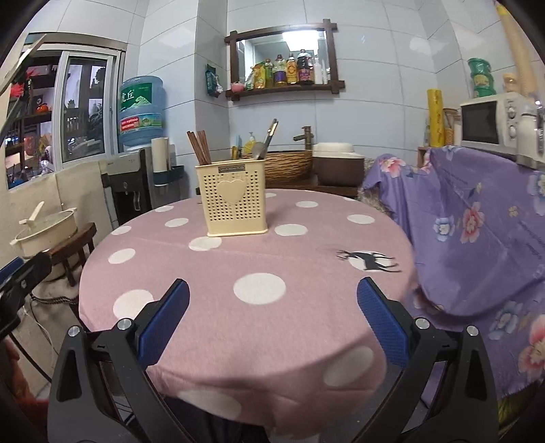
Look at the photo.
Operator: What's the range from the camera to the cream perforated utensil holder at (x=233, y=201)? Give it in inches.
Robot: 16.7
Operator: farther from camera: the round pink polka-dot table at (x=258, y=306) than the woven basin at (x=290, y=165)? Answer yes or no.
Robot: No.
Operator: Say how far the woven basin at (x=290, y=165) is from the round pink polka-dot table at (x=258, y=306). Give it in inches.
Robot: 31.4
Operator: Say which is nearer to the lens: the spot at (x=211, y=254) or the spot at (x=349, y=70).
Robot: spot at (x=211, y=254)
Operator: Is the spot at (x=352, y=194) nearer than 58 inches to the camera or not? Answer yes or no.
Robot: Yes.
Operator: Let me know the depth of the spot at (x=392, y=334). Give it in inches.
Robot: 2.6
